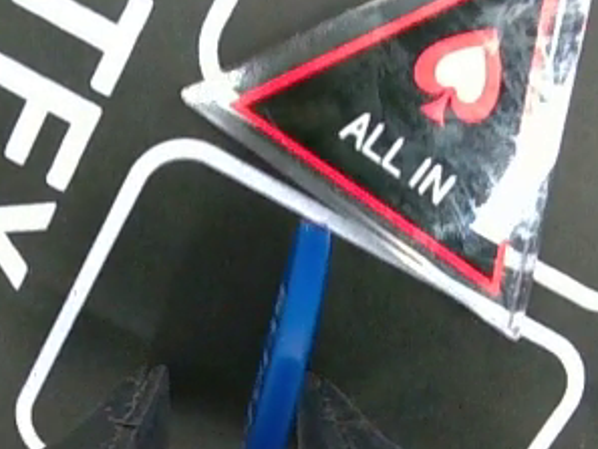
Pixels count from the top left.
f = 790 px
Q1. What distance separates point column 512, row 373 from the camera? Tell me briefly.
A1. About 150 mm.

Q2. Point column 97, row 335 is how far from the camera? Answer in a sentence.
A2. Point column 97, row 335 sits about 146 mm away.

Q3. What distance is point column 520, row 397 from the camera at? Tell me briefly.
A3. Estimated at 151 mm.

